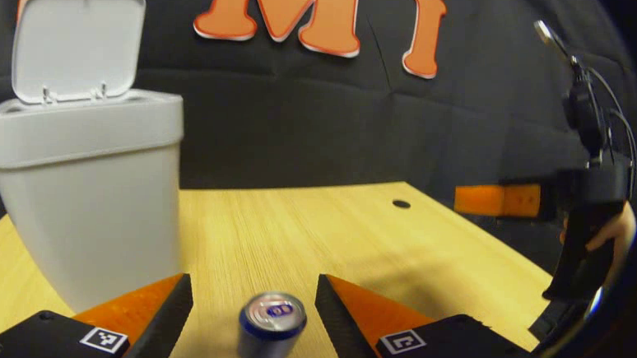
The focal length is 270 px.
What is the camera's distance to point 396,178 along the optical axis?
90.7cm

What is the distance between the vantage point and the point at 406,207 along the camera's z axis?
78.7cm

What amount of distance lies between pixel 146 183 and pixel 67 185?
0.09 metres

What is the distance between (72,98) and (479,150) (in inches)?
51.79

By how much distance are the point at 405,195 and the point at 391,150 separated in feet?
0.61

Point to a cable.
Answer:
(630, 139)

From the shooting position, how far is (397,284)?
461 mm

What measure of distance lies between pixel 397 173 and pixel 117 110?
84.7cm

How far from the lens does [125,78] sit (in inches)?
13.33

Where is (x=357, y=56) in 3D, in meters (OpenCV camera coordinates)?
(0.115, -0.343, 0.597)

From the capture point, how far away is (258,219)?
1.985ft

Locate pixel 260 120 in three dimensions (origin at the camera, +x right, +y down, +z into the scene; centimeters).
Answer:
(-13.6, -15.9, 60.5)

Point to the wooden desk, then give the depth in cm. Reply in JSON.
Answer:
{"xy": [320, 234], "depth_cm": 58.9}

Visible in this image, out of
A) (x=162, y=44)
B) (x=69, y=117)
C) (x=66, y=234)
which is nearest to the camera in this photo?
(x=69, y=117)

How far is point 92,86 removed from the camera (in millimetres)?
293

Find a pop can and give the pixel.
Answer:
(271,326)

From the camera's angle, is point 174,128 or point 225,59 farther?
point 225,59

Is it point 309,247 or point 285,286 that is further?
point 309,247

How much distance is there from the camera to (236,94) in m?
0.54

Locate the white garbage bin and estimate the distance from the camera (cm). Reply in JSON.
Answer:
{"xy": [88, 184], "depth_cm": 18.5}

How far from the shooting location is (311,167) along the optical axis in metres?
0.74
